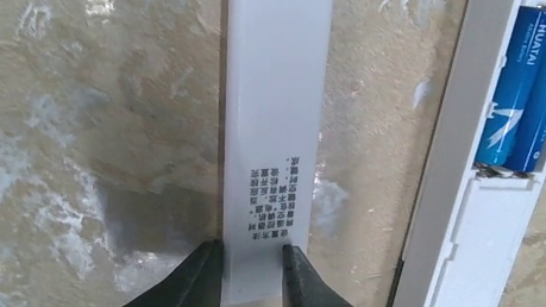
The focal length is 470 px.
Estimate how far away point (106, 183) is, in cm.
13.5
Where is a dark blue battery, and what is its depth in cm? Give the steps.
Location: (534, 23)
Opposite edges: (488, 163), (539, 9)
Size in the image = √((539 - 488)² + (163 - 9)²) = 162 px
Real size ≈ 4.2 cm
Depth = focal length · real size / size in the image = 470 · 4.2 / 162 = 12.2 cm
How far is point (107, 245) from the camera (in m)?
0.143
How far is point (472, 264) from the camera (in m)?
0.146
